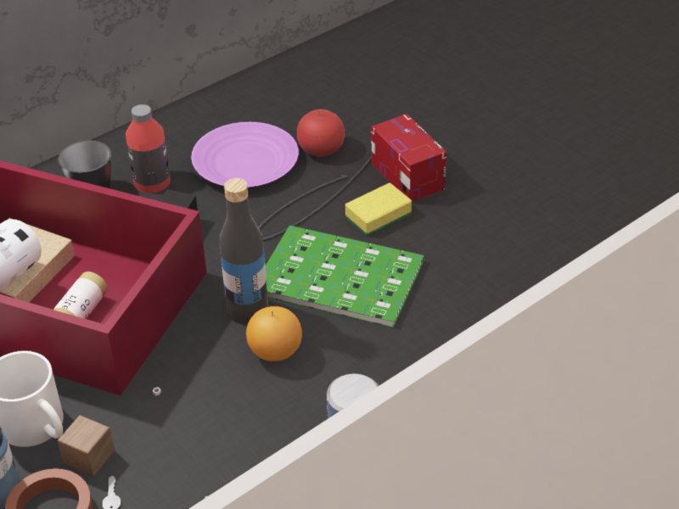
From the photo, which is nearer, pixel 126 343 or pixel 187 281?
pixel 126 343

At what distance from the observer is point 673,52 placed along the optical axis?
2264mm

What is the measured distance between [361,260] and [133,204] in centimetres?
34.5

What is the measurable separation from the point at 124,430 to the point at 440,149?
667 mm

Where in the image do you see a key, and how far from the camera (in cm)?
(112, 496), 154.3 cm

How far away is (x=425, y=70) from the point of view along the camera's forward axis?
2.23m

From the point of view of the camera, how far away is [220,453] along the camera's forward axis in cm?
159.4

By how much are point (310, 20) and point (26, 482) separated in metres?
1.23

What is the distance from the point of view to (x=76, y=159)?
197.6 centimetres

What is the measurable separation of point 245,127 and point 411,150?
1.035ft

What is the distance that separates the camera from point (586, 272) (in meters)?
1.43

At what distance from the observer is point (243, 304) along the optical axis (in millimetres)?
1740

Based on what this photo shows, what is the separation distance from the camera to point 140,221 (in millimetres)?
1811

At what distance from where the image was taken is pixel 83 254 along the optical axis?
1.88 metres

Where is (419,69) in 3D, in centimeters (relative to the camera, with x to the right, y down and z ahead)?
(14.5, -33.3, 223.7)

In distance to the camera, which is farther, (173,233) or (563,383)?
(173,233)

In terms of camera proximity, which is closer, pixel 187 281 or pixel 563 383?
pixel 563 383

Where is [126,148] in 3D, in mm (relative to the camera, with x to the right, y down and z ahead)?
(-357, -177, 2080)
